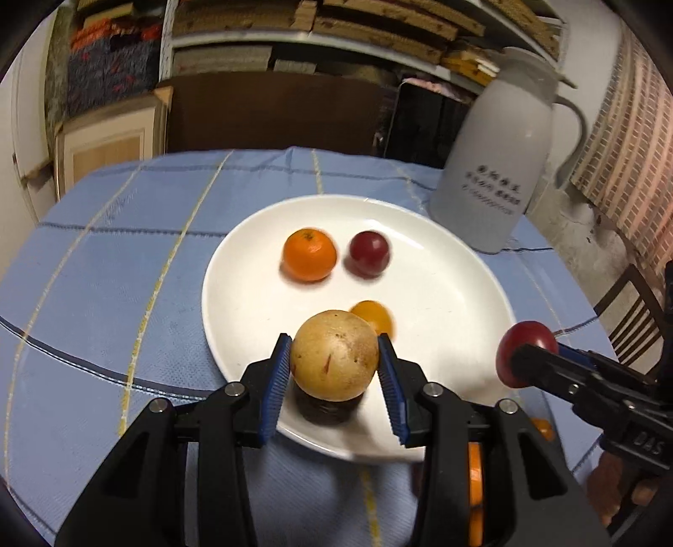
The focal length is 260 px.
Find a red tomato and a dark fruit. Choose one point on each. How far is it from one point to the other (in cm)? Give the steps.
Red tomato: pixel (533, 333), depth ≈ 10.6 cm
Dark fruit: pixel (370, 249), depth ≈ 20.9 cm
Gap across the image ≈ 9.4 cm
Depth gap = 20.9 - 10.6 = 10.3 cm
Distance = sqrt(gap across the image^2 + depth gap^2) = sqrt(9.4^2 + 10.3^2) = 13.9 cm
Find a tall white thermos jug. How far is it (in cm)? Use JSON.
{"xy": [496, 160], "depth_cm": 24.5}
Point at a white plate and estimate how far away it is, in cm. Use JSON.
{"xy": [449, 308], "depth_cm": 22.6}
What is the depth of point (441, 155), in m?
1.021
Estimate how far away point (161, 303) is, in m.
0.179
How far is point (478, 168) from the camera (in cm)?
26.7
